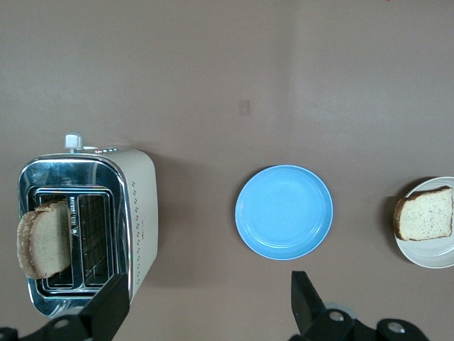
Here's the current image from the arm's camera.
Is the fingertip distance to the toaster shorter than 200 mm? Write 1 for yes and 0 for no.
0
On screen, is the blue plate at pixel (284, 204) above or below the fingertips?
Above.
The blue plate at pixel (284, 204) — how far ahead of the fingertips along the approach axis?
401 mm.
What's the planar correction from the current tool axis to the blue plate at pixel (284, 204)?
Right 124 mm, down 36 mm.
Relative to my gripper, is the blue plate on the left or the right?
Right.
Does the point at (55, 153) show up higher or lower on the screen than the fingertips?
Higher.
